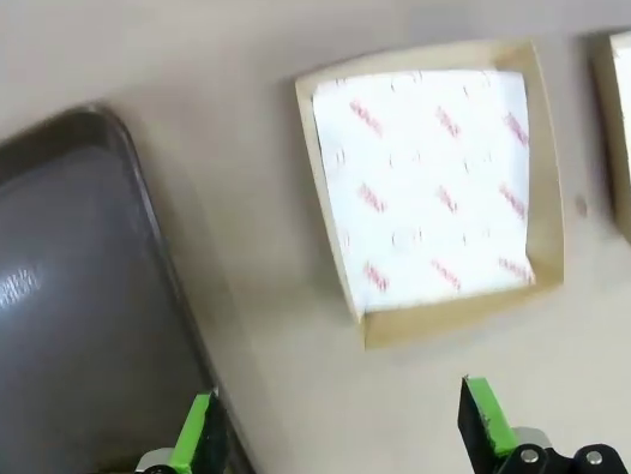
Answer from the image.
- Find the real distance, not the image one, between the spot at pixel (158, 298) and the spot at pixel (269, 91). In centimetres, please. Number only.
= 13.1
- Estimate depth: the spot at pixel (416, 190). In centimetres, please. Number only.
= 24.0
- Looking at this photo, what's the depth of the spot at pixel (245, 371) in centimetres? Number only.
= 25.7
